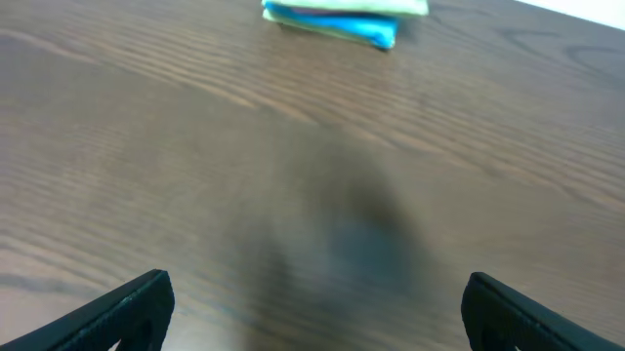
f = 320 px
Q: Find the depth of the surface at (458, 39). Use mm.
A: The camera is 402mm from the surface at (458, 39).
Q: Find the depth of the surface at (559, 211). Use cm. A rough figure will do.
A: That's 29cm.
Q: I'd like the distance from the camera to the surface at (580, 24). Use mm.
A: Maybe 466mm.
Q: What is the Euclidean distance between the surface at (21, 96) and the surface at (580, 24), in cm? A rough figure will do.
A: About 69cm apart.
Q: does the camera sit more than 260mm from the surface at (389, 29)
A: Yes.
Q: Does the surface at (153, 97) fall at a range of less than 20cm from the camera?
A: No.
